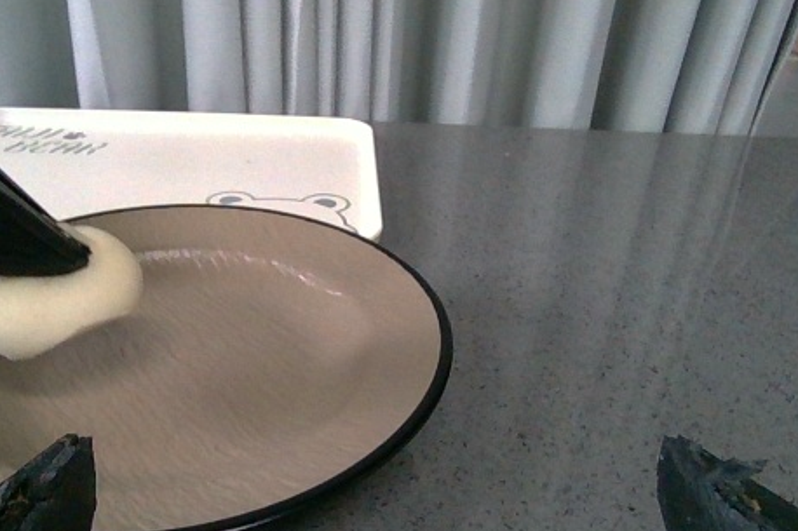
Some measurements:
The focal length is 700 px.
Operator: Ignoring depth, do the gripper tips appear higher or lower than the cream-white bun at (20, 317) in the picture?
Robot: lower
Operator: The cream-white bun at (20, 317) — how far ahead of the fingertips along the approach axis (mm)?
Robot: around 135 millimetres
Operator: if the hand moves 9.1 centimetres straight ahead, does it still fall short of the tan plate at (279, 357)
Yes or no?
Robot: yes
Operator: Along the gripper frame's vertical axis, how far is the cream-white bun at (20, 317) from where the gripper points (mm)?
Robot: down: 59 millimetres
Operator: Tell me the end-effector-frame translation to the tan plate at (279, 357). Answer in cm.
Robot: left: 2.0 centimetres, down: 10.3 centimetres, forward: 17.4 centimetres
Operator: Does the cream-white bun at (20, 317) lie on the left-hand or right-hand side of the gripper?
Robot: left
